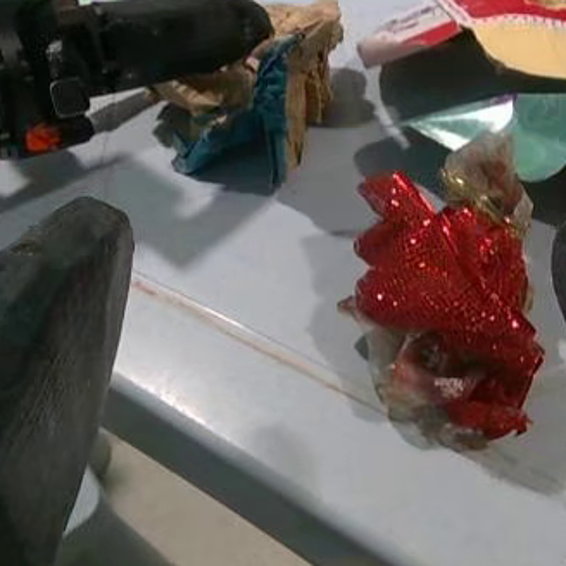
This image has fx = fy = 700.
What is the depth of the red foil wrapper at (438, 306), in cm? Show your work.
Actual size ~ 3.9 cm
Opposite edges: (371, 320), (527, 289)
Size in pixels = sqrt((527 - 371)**2 + (320 - 289)**2) = 159 px
Depth = focal length * actual size / size in pixels = 700 * 3.9 / 159 = 17.2 cm
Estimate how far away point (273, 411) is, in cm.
18.9
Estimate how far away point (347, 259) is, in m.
0.227
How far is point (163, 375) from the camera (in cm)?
20.2
